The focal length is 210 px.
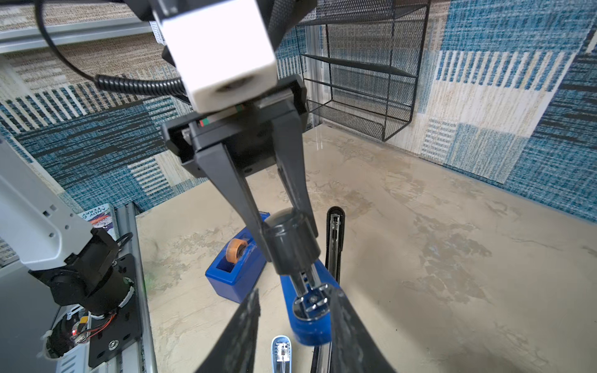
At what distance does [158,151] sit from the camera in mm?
623

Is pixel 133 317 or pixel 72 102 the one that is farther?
pixel 72 102

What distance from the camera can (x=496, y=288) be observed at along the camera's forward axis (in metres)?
0.327

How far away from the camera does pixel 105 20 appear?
444mm

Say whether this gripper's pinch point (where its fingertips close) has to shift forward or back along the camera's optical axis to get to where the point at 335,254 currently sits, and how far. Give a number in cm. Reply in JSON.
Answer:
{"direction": "forward", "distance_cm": 22.0}

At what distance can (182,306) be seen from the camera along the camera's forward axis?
1.227 feet

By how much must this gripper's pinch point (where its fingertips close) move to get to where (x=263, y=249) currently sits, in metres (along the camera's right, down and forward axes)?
(-0.018, -0.013, 0.033)

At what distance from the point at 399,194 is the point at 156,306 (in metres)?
0.551

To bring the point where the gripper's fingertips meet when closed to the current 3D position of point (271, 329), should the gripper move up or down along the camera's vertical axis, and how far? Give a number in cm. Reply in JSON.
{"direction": "down", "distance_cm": 16.1}

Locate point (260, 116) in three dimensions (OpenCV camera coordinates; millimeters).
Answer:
(-23, -41, 137)

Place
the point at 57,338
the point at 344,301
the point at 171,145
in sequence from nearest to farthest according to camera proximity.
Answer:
1. the point at 344,301
2. the point at 171,145
3. the point at 57,338

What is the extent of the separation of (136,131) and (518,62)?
887 millimetres

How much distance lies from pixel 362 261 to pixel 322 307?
1.006 ft

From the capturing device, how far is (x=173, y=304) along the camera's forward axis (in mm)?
379

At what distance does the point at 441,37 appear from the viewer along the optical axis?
0.483 m

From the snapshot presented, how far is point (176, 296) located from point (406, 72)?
0.671 m

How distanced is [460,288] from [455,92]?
0.419m

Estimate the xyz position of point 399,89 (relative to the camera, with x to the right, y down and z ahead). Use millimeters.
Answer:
(296, -253, 601)

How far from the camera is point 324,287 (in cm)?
11.7

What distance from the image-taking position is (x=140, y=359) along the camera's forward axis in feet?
1.066

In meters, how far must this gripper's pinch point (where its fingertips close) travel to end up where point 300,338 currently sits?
0.031

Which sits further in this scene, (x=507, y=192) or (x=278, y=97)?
(x=507, y=192)

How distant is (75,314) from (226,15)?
0.551m

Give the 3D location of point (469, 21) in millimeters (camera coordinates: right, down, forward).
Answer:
(361, -315, 435)

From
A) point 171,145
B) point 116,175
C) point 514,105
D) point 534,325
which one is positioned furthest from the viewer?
point 116,175

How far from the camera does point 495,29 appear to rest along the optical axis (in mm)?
412
